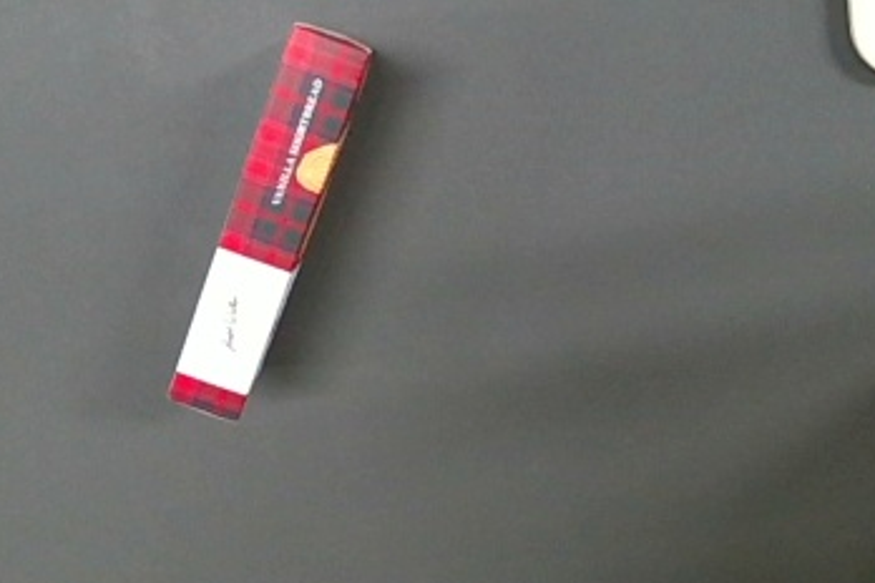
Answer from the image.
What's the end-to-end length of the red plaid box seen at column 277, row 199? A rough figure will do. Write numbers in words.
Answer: two hundred sixteen millimetres
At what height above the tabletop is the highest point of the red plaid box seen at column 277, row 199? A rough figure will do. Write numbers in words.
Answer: one hundred millimetres
